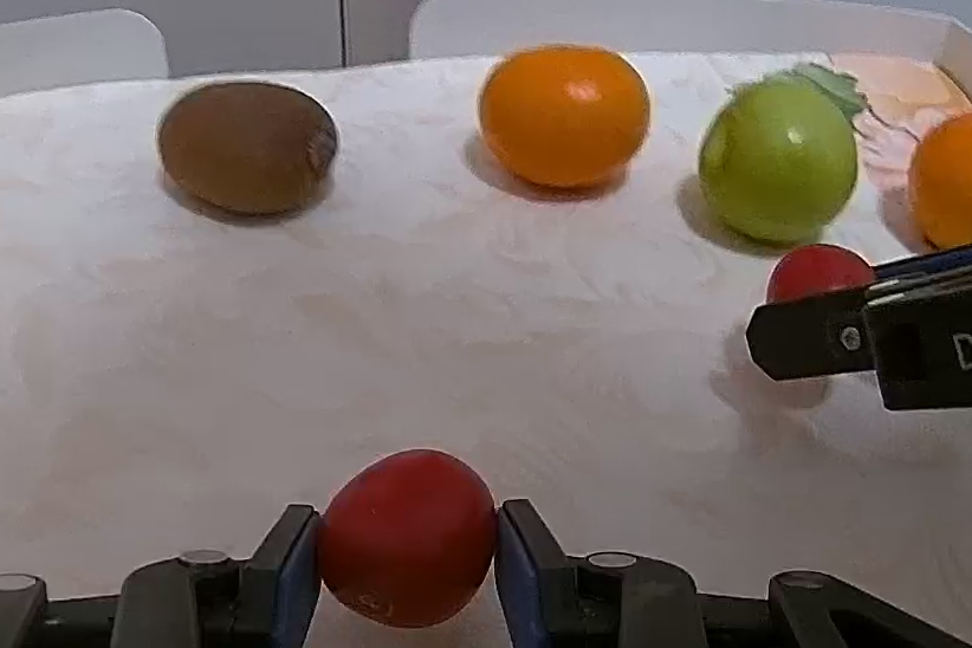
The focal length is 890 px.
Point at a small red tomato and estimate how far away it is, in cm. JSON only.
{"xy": [407, 538], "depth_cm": 13.9}
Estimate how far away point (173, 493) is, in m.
0.198
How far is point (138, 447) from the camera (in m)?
0.209
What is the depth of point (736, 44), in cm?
37.3
